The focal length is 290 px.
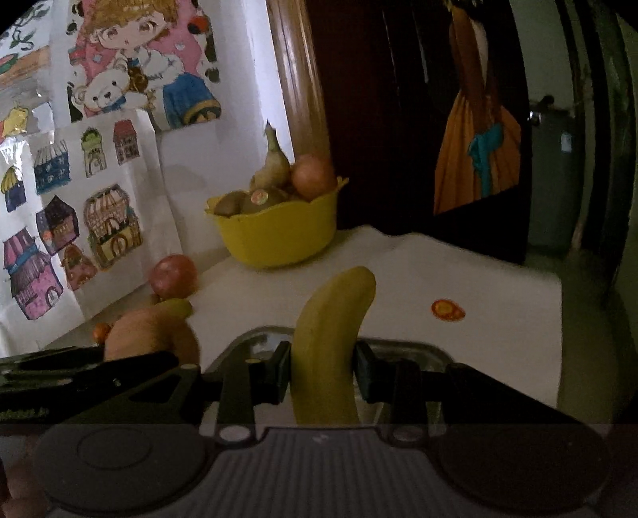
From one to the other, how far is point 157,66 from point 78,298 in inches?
14.46

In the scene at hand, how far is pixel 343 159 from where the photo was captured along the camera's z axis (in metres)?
0.507

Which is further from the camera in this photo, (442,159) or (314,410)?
(442,159)

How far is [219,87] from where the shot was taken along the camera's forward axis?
421 millimetres

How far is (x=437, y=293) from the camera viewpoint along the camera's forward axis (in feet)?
1.035

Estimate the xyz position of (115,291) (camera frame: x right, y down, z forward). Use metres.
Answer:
(-0.297, 0.022, 0.351)

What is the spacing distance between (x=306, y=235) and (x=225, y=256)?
19.4 cm

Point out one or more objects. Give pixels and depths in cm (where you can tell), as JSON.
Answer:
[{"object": "yellow banana", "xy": [331, 347]}, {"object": "red apple", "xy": [174, 277], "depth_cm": 37.6}, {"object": "metal tray", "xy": [403, 353]}, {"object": "held apple", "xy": [150, 335], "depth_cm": 15.2}, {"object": "orange sticker", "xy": [447, 310], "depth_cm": 28.6}, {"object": "wall", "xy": [199, 173], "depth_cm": 44.1}]

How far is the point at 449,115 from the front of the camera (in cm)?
66.2

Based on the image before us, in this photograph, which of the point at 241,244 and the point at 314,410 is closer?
the point at 314,410

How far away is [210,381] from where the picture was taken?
3.52 inches

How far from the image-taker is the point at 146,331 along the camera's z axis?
15.3 cm

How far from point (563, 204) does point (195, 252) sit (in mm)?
1894

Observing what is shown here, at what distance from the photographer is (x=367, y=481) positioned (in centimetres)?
4.2

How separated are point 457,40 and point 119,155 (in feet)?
2.949

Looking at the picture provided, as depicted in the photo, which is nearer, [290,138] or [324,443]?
[324,443]

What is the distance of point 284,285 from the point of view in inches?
15.21

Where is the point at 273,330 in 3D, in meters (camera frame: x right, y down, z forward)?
(-0.047, 0.054, 0.286)
